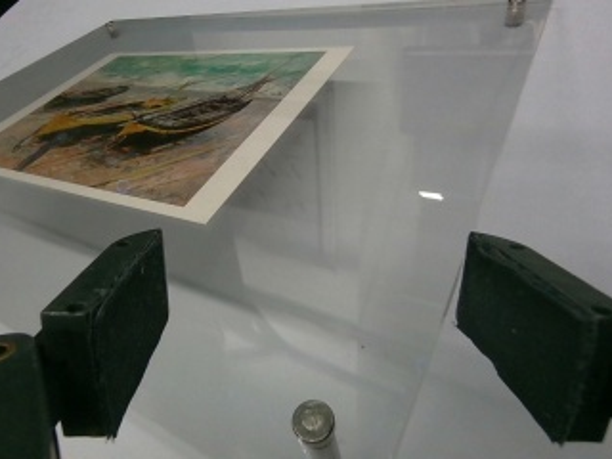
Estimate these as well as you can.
Point 515,203 appears at a camera distance of 15.9 cm.
Of point 599,303 and point 249,352, the one with the larger depth is point 249,352.
The distance from the camera to point 385,402 is 13.4 cm.
From where the picture was taken, point 496,329 is about 9.0 cm away.
Point 306,234 has a depth from the camera of 17.9 cm.
The camera's distance to point 354,274 comes out to 16.2 cm.
From point 496,329 to point 599,303 it is 2.1 cm.
